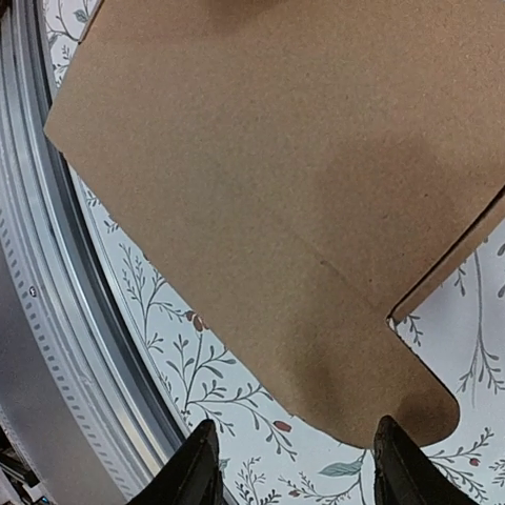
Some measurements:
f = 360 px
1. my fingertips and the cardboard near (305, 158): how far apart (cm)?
8.0 centimeters
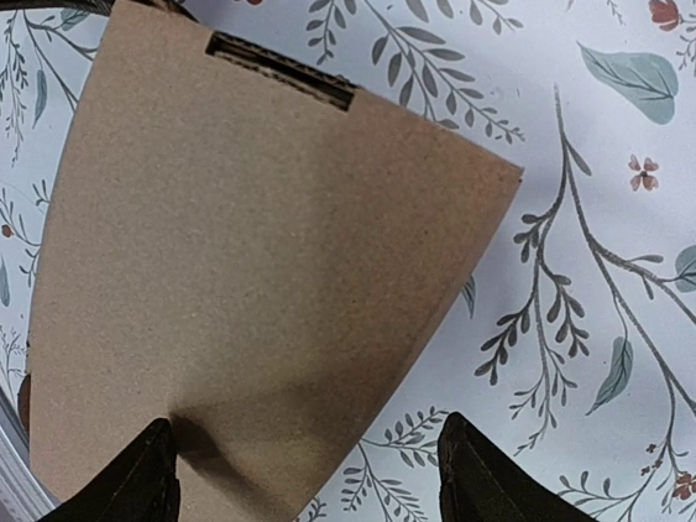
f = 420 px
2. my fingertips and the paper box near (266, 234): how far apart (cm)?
5.5 centimeters
